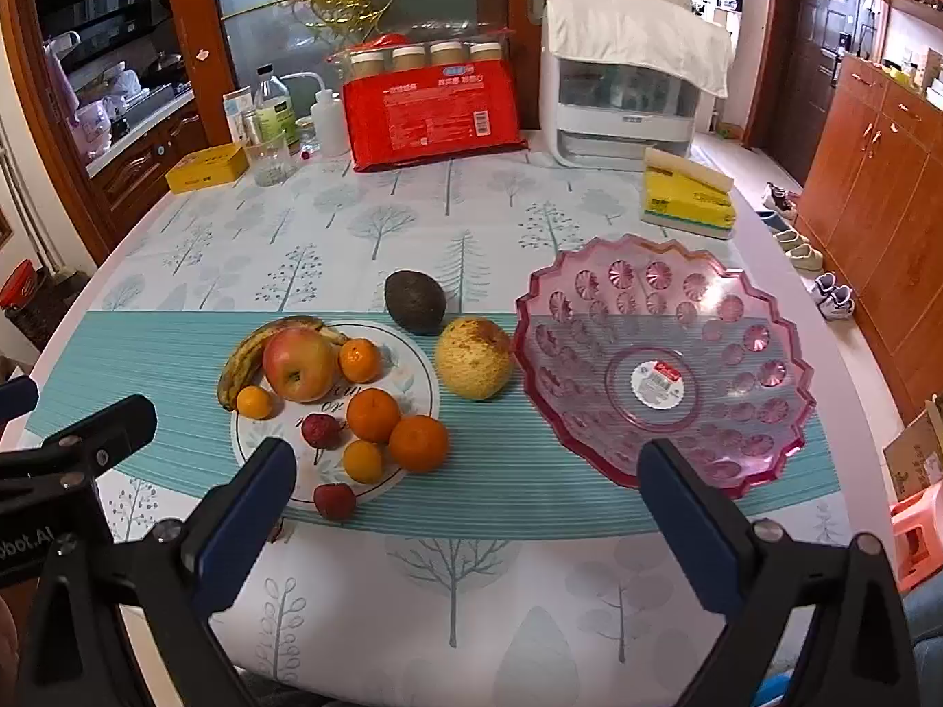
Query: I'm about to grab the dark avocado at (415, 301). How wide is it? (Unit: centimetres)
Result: 6.2 centimetres.
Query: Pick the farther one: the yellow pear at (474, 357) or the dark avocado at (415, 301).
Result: The dark avocado.
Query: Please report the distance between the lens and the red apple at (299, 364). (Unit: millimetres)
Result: 337 millimetres.
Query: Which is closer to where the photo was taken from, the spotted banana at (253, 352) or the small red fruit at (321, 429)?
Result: The small red fruit.
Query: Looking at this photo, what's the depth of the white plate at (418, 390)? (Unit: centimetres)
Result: 37.5 centimetres.
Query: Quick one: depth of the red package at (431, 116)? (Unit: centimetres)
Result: 61.9 centimetres.
